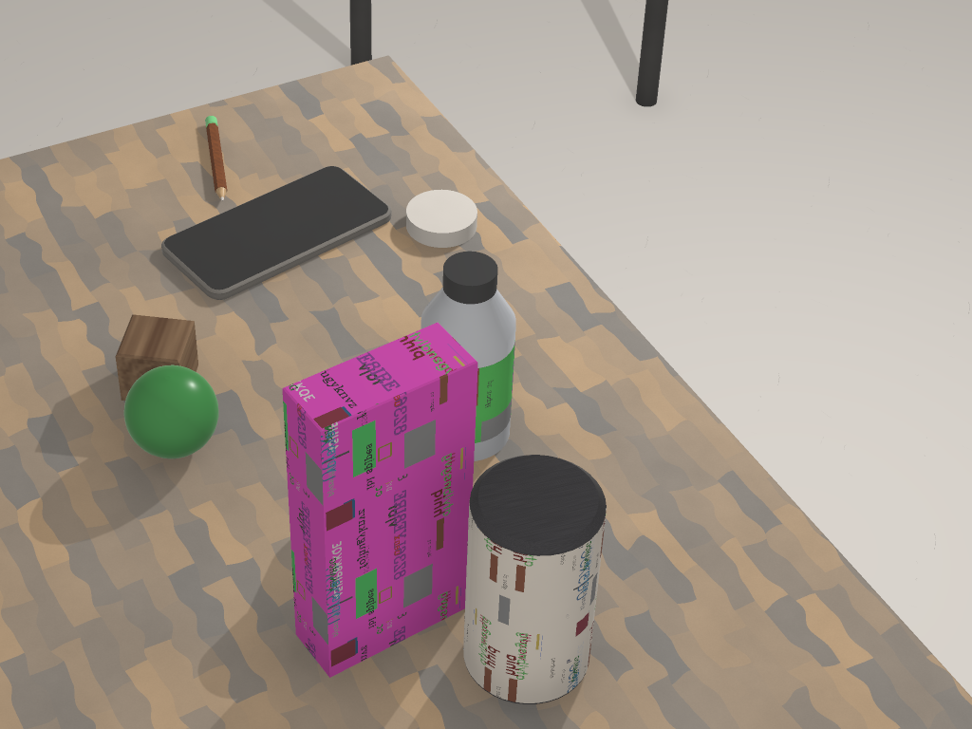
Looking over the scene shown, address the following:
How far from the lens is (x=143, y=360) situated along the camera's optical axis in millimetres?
1077

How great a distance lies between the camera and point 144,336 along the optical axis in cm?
109.0

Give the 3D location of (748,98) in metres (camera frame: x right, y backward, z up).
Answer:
(0.346, -2.436, 0.351)

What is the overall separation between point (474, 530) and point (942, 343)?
4.305ft

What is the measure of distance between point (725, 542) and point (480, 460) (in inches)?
5.90

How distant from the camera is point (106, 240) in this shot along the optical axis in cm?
121.5

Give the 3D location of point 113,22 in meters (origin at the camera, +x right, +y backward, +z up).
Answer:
(-0.508, -2.521, 0.467)

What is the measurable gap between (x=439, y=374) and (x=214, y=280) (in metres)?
0.350

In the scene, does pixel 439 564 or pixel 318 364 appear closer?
pixel 439 564

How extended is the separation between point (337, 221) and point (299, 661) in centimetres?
36.2

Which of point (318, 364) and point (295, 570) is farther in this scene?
point (318, 364)

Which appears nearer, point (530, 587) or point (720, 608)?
point (530, 587)

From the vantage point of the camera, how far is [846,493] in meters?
1.905

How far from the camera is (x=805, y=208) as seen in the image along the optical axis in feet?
7.423

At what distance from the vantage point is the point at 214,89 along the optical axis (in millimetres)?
2409

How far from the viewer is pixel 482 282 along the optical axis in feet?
3.291

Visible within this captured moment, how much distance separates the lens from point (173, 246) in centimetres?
120.0
